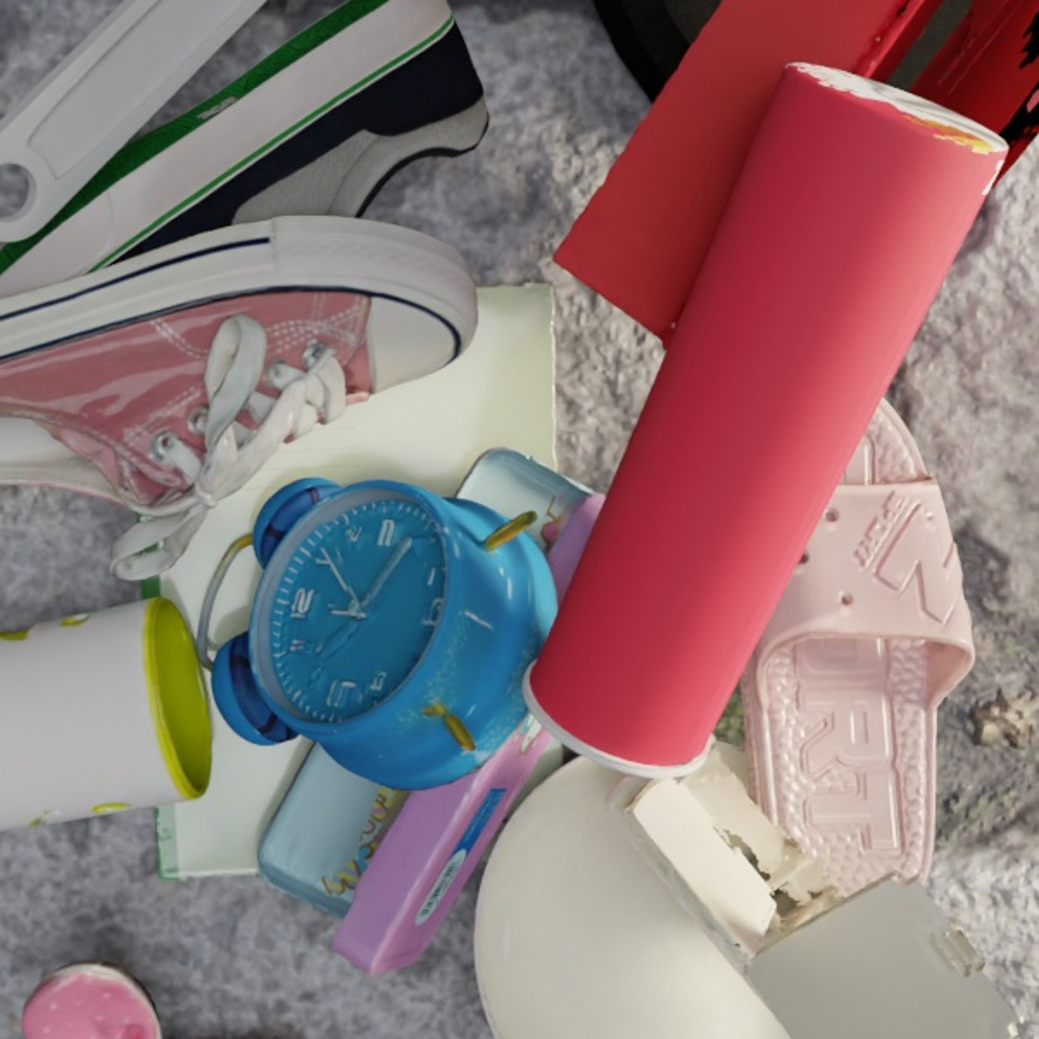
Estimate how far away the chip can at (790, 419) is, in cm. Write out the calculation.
Opposite edges: (903, 95), (575, 751)
Physical size across the line of sight ≈ 23.4 cm
Apparent size = √((903 - 575)² + (751 - 95)²) = 733 px
Focal length ≈ 1580 px
Depth = focal length · physical size / apparent size = 1580 · 23.4 / 733 = 50.4 cm
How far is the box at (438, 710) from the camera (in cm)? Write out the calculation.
Opposite edges: (424, 490), (365, 972)
Physical size across the line of sight ≈ 20.2 cm
Apparent size = √((424 - 365)² + (972 - 490)²) = 486 px
Depth = focal length · physical size / apparent size = 1580 · 20.2 / 486 = 65.7 cm
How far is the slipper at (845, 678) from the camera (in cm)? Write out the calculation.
Opposite edges: (911, 433), (820, 867)
Physical size across the line of sight ≈ 18.4 cm
Apparent size = √((911 - 820)² + (867 - 433)²) = 443 px
Depth = focal length · physical size / apparent size = 1580 · 18.4 / 443 = 65.6 cm
